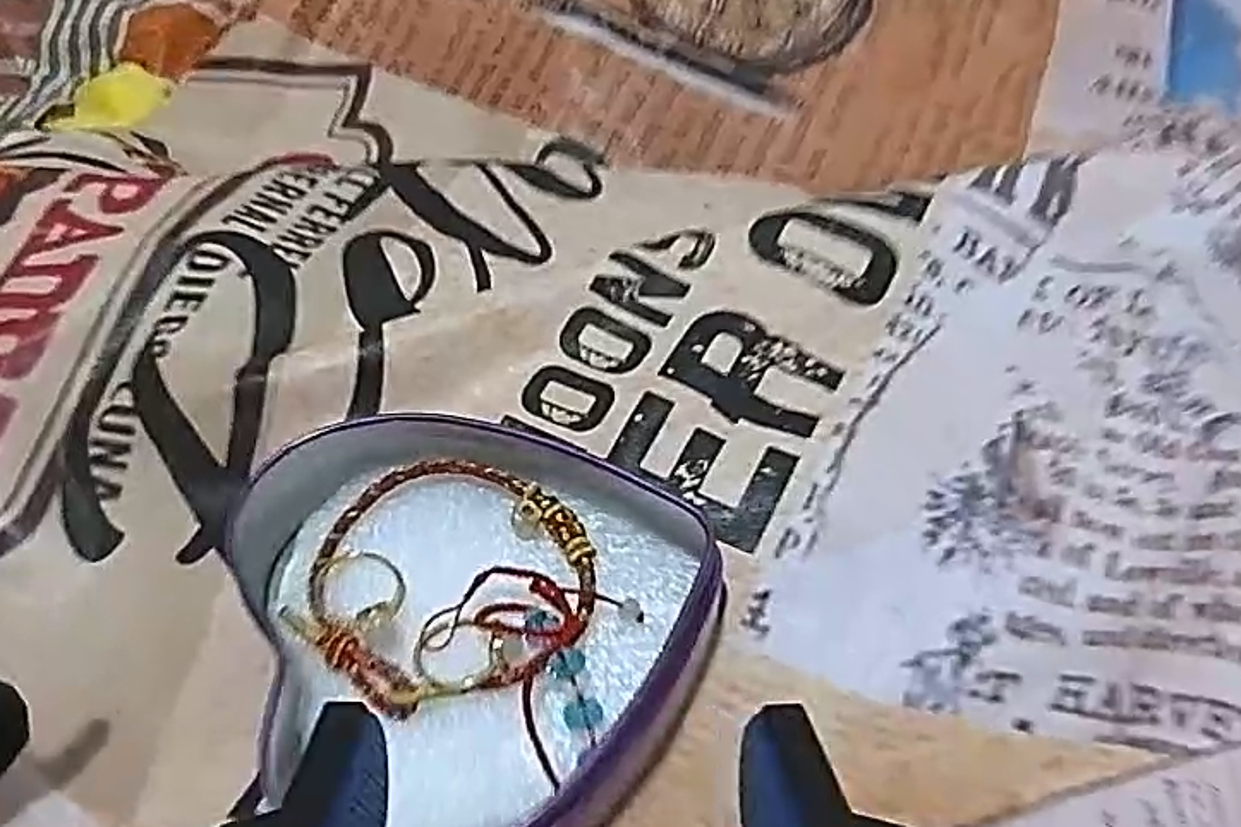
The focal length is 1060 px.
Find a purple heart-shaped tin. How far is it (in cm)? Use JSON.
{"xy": [685, 621], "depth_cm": 20.0}
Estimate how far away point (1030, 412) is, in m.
0.249
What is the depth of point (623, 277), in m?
0.275
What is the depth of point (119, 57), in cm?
75.5
